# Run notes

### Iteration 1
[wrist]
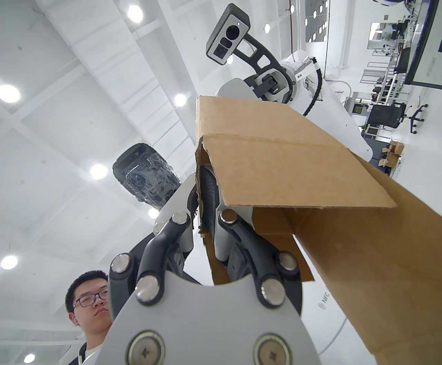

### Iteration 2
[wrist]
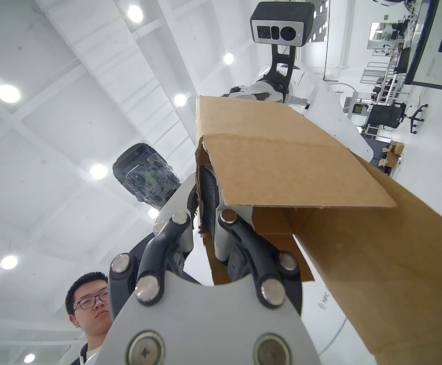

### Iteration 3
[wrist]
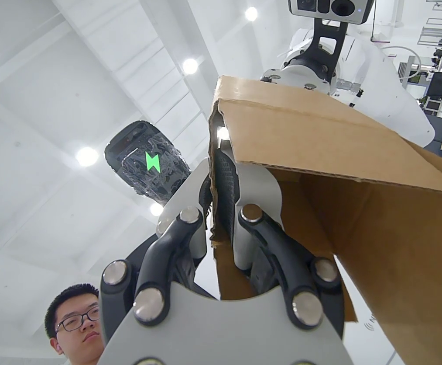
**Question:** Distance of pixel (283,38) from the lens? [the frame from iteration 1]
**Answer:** 16.7 ft

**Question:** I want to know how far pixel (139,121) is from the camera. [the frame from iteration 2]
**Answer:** 9.9 ft

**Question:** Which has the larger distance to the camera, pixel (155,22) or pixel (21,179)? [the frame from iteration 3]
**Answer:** pixel (155,22)

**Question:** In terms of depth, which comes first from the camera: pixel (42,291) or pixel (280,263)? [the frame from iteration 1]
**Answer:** pixel (280,263)

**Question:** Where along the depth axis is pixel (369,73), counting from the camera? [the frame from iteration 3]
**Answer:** 0.9 ft

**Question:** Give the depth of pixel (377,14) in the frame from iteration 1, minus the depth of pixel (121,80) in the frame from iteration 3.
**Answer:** 1.5 ft

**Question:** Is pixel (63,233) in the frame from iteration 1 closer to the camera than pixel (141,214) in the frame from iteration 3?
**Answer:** yes

